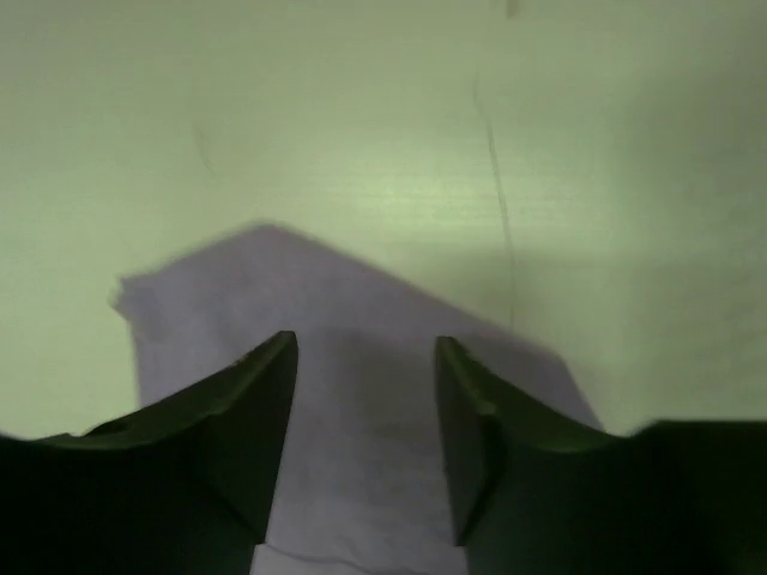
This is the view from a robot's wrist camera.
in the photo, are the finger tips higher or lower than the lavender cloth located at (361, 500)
higher
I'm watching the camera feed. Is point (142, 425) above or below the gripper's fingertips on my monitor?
below
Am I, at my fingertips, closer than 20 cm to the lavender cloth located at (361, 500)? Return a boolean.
true
